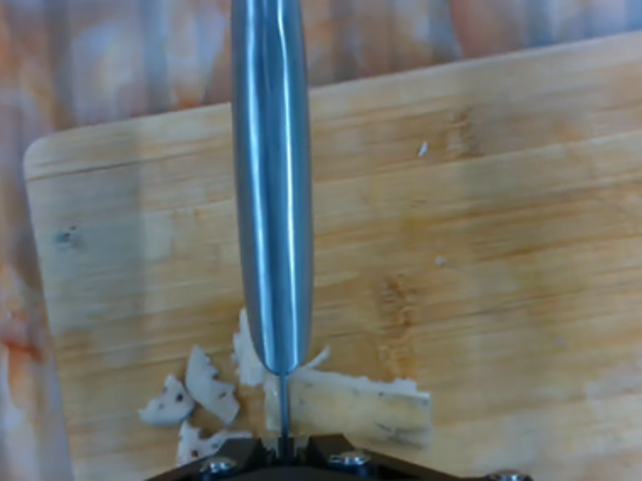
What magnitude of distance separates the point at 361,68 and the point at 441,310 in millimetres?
105

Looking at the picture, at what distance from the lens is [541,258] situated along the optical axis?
0.300 m

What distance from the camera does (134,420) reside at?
0.299 metres

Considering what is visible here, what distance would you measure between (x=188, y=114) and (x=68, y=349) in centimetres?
10.5

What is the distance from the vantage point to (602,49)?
0.303 metres

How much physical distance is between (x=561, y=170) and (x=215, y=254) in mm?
138

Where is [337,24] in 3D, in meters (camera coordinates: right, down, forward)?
(0.007, -0.090, 0.320)

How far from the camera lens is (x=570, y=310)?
299mm

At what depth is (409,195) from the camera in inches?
11.84

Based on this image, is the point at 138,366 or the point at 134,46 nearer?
the point at 138,366

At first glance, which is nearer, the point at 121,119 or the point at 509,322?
the point at 509,322

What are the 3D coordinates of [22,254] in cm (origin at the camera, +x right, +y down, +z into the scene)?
(-12.5, 0.6, 31.8)

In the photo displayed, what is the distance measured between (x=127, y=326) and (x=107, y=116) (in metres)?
0.089

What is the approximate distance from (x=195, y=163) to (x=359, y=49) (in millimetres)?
84

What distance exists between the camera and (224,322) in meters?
0.300

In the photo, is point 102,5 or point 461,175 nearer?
point 461,175

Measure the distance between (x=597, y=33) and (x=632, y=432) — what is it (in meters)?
0.160

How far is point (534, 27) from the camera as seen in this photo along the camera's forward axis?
319 mm

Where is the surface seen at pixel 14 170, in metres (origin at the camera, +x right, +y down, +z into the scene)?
(-0.129, -0.030, 0.319)

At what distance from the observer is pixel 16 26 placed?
321 millimetres

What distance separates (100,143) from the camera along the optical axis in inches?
11.91
